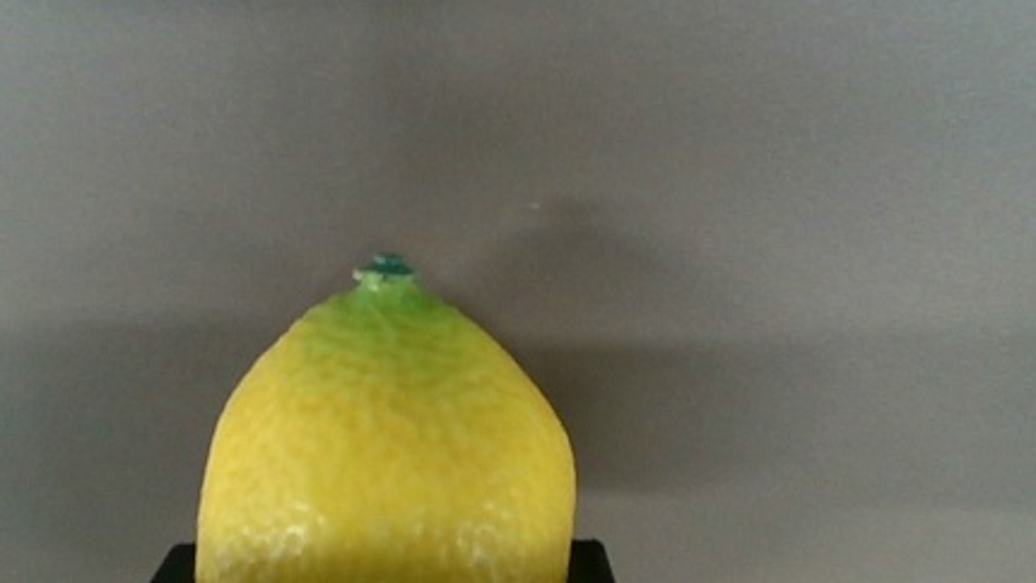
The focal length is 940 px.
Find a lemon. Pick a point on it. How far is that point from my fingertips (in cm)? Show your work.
Where the fingertips would meet: pixel (387, 579), depth ~ 16.4 cm
Lemon: pixel (391, 487), depth ~ 13.2 cm
Ahead = object depth - fingertip depth = 13.2 - 16.4 = -3.2 cm
Right of the fingertips ~ 0.3 cm
Down from the fingertips ~ -2.5 cm
Straight-line distance = sqrt(ahead**2 + right**2 + down**2) = sqrt((-3.2)**2 + 0.3**2 + (-2.5)**2) = 4.1 cm
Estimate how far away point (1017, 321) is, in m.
0.16
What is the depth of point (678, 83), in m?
0.16
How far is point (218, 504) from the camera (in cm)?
14.1
